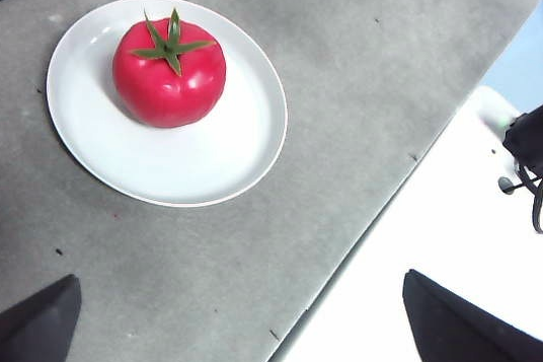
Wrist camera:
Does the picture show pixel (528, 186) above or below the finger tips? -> Pixel (528, 186) appears above the finger tips in the picture.
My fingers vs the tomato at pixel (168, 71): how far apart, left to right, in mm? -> Best guess: 52 millimetres left.
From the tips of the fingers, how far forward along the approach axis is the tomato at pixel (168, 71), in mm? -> I'd say 212 millimetres.
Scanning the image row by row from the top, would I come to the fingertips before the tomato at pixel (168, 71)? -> No.
